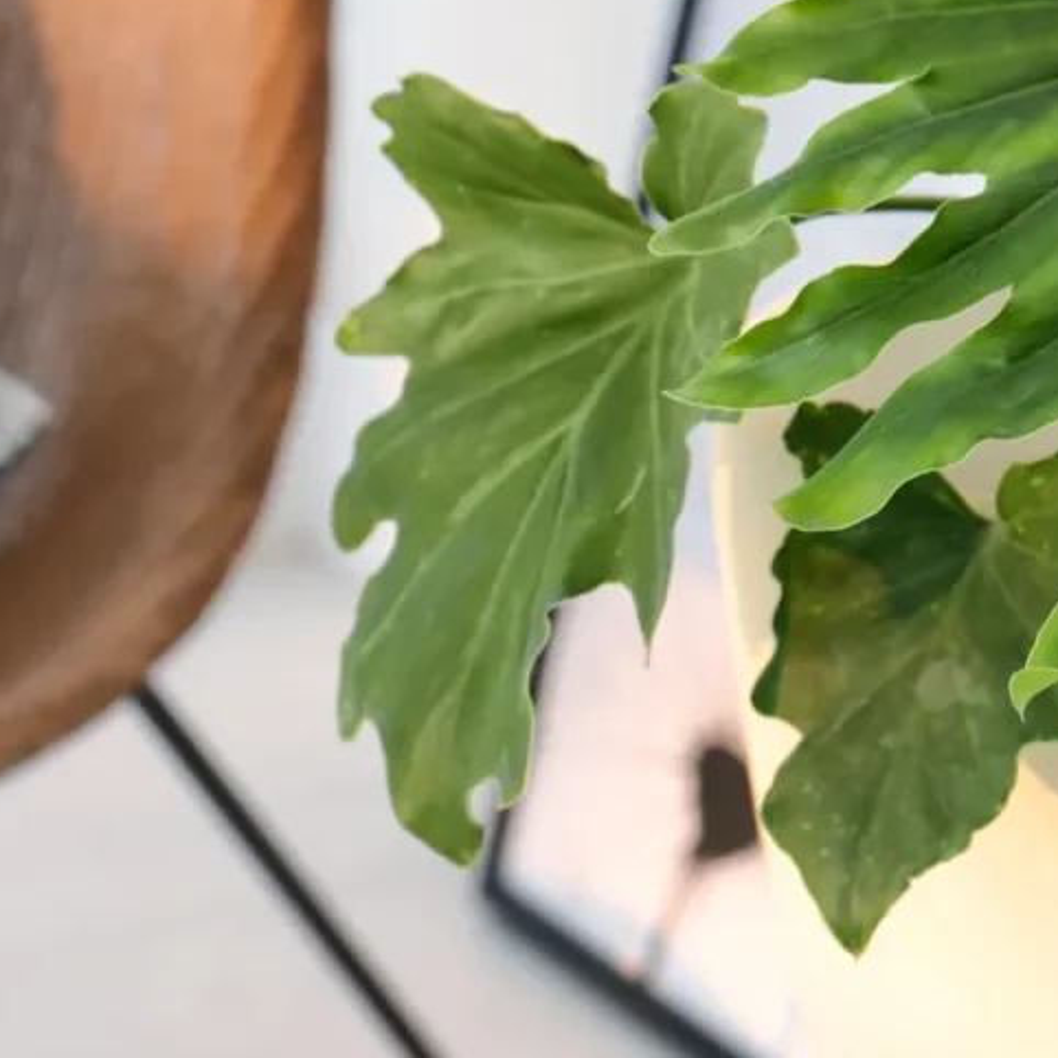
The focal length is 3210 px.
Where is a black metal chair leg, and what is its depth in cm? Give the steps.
Pixel: (282, 874)
Endpoints: (141, 685), (424, 1056)
Apparent size = √((424 − 141)² + (1056 − 685)²) = 467 px
Real size ≈ 23.0 cm
Distance from the camera = focal length × real size ÷ apparent size = 3210 × 23.0 ÷ 467 = 158.1 cm
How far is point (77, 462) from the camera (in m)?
1.581
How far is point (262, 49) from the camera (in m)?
1.601
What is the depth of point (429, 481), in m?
1.249
